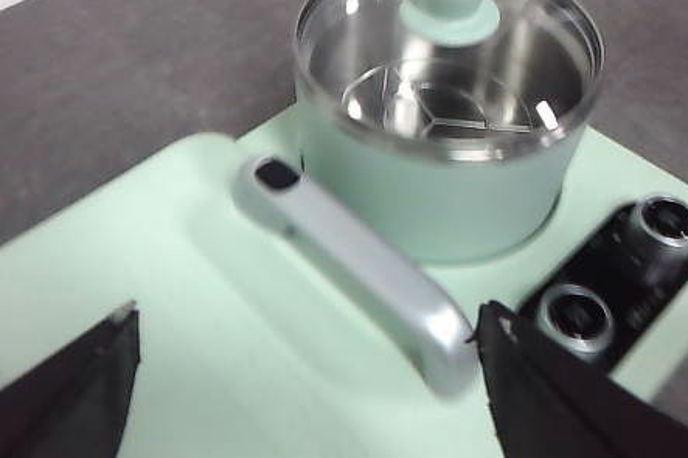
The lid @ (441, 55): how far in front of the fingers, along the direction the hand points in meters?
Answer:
0.246 m
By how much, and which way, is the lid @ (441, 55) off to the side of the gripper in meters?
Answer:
Right 0.065 m
